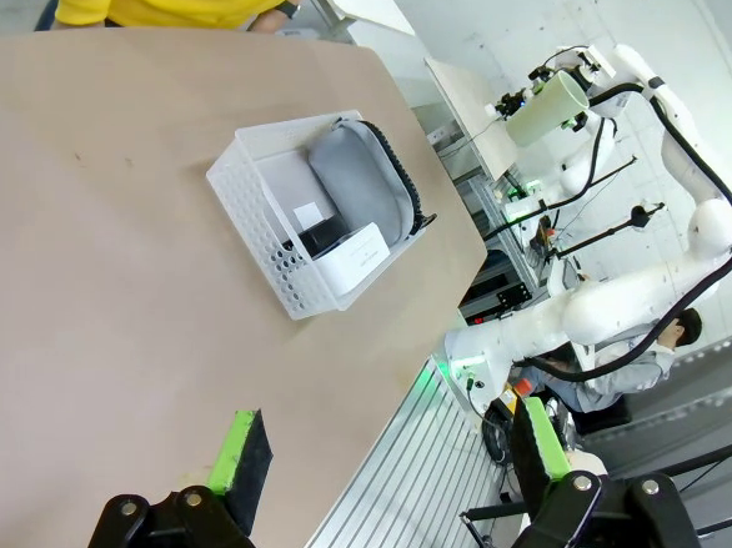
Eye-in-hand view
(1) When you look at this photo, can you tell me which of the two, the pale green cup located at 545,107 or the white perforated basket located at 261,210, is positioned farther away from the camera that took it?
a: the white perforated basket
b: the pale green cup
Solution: b
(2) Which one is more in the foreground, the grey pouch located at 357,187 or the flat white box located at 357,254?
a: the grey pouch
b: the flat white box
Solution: b
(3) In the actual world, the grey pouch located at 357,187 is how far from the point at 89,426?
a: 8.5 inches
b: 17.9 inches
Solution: b
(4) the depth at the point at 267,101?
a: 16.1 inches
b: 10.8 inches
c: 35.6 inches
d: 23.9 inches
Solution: d
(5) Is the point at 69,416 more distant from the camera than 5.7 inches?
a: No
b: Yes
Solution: b
